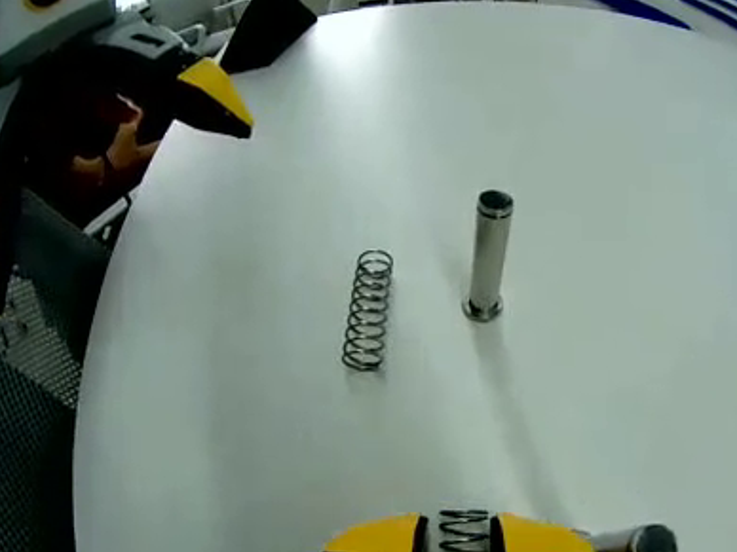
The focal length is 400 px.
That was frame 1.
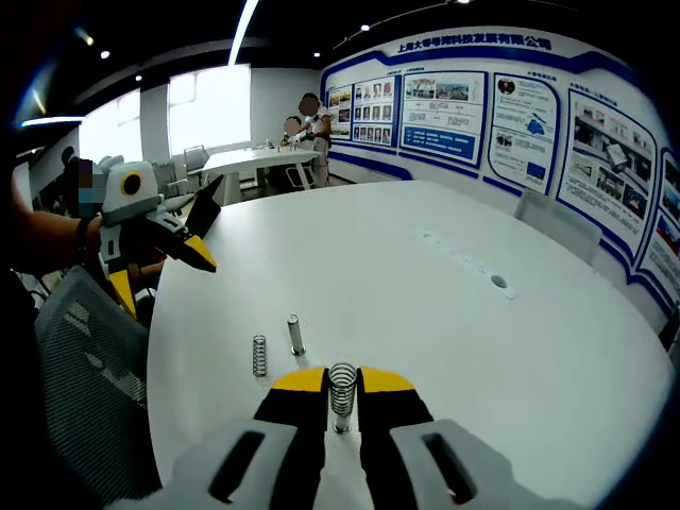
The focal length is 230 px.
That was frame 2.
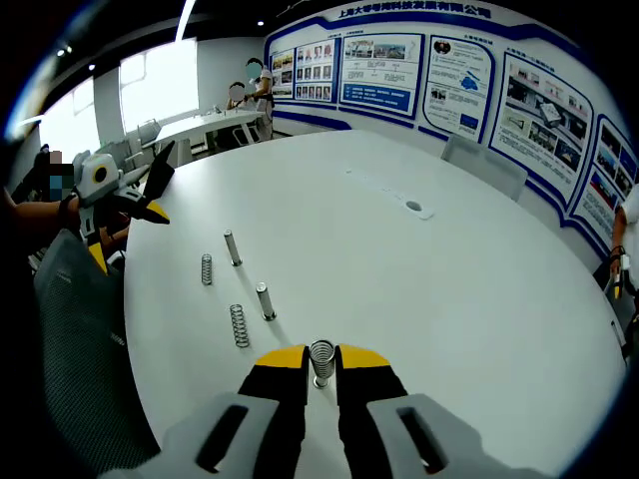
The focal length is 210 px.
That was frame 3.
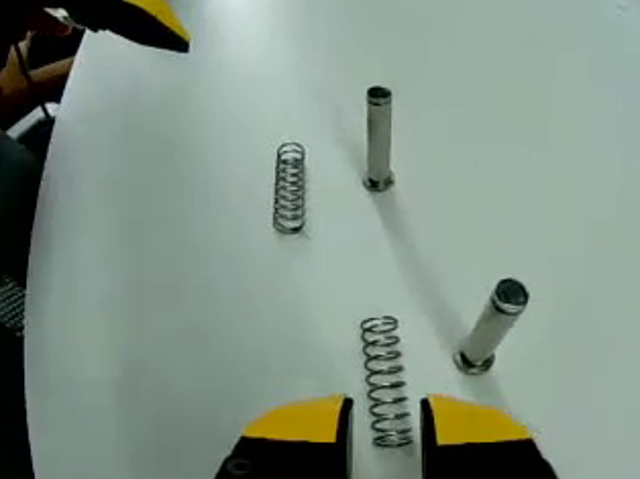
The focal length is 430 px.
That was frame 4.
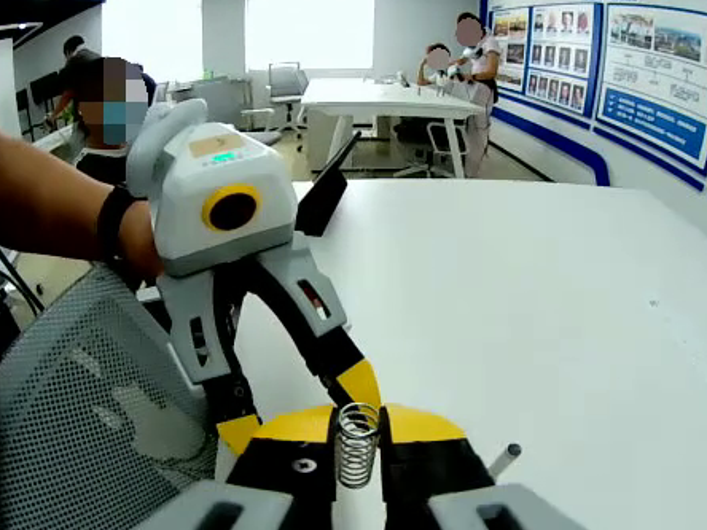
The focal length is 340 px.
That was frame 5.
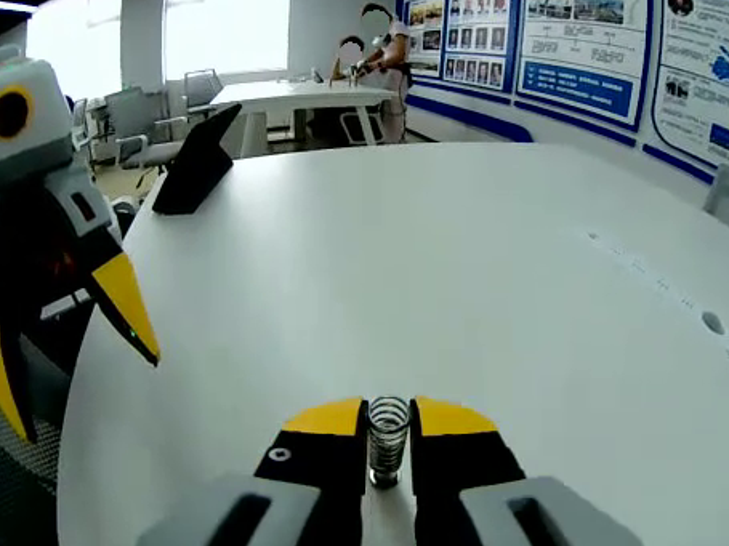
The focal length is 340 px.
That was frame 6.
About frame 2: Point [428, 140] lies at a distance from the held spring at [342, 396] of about 276.5 centimetres.
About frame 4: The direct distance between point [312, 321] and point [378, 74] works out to 18.5 centimetres.
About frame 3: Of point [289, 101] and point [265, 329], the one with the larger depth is point [289, 101].
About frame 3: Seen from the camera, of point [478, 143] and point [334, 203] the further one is point [478, 143].
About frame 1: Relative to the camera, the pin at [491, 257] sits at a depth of 13.0 centimetres.
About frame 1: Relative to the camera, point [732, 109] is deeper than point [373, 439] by 15.5 centimetres.
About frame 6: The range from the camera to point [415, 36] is 348.2 centimetres.
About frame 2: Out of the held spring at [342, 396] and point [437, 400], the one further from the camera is point [437, 400].
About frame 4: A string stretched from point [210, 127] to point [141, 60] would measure 13.7 centimetres.
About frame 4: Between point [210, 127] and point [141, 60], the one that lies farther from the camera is point [141, 60].
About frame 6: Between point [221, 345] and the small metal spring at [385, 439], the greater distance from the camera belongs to point [221, 345].
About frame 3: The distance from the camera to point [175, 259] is 28.9 centimetres.
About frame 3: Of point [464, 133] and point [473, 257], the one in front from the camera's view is point [473, 257].
